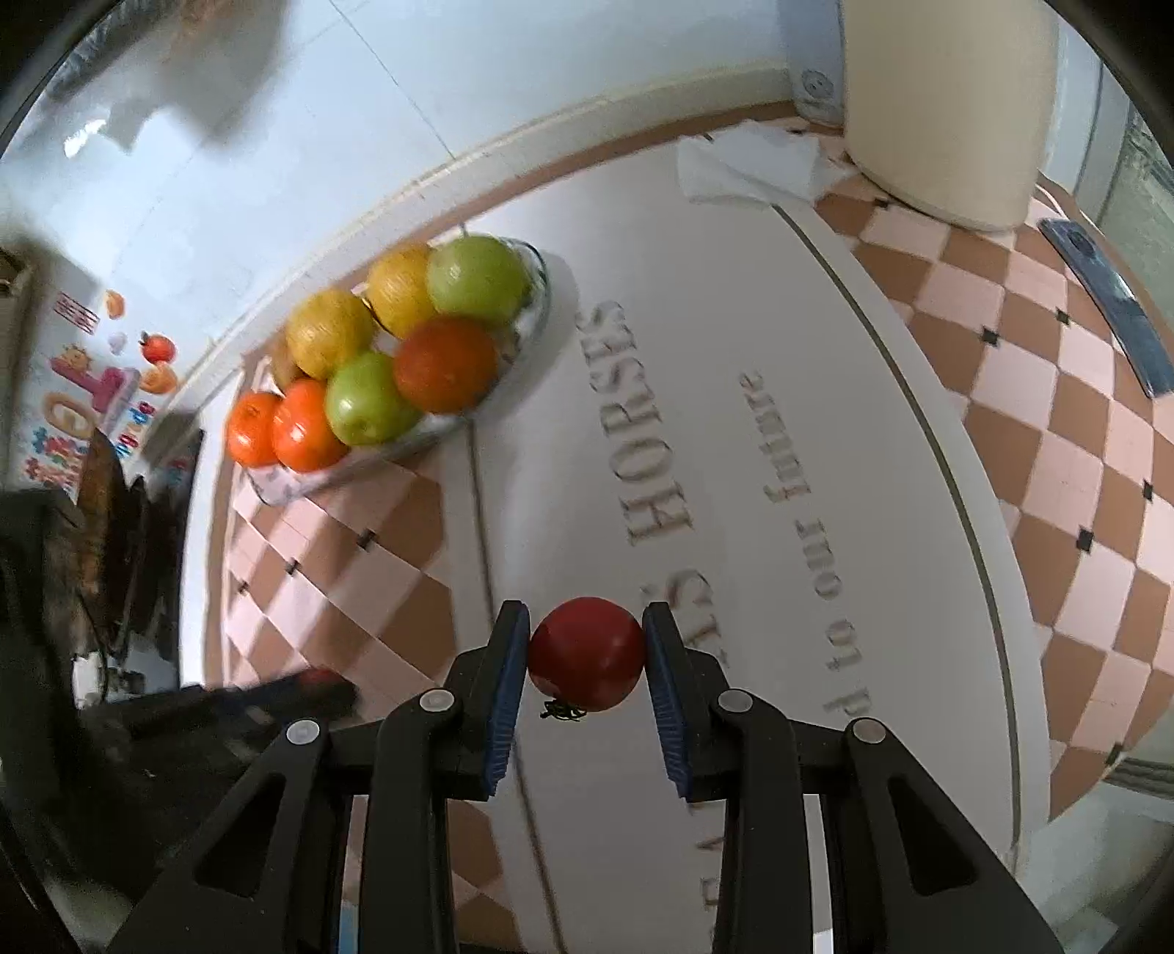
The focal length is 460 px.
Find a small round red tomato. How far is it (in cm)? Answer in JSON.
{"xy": [585, 657], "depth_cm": 10.3}
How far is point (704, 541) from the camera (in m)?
0.189
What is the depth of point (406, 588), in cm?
23.6
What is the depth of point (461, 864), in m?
0.174
